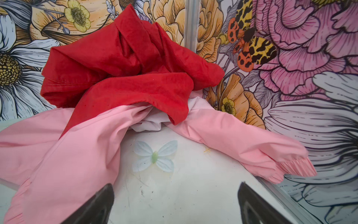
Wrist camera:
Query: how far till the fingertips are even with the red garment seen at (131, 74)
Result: About 23.4 cm
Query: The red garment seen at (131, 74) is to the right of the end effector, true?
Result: No
